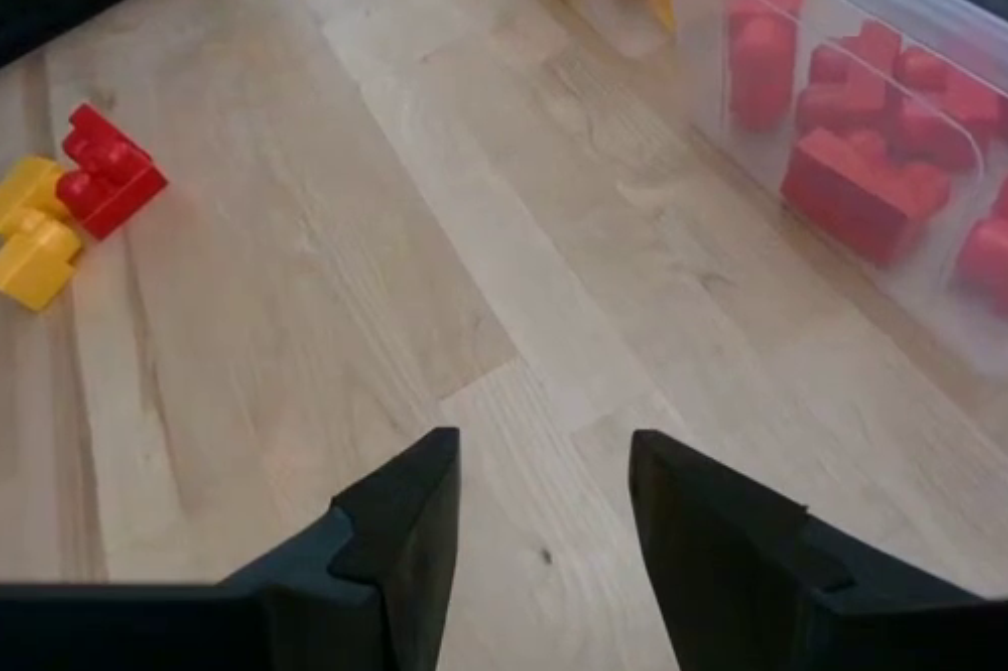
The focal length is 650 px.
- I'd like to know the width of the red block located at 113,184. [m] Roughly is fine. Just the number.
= 0.07
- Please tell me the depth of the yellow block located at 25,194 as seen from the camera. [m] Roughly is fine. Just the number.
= 0.44
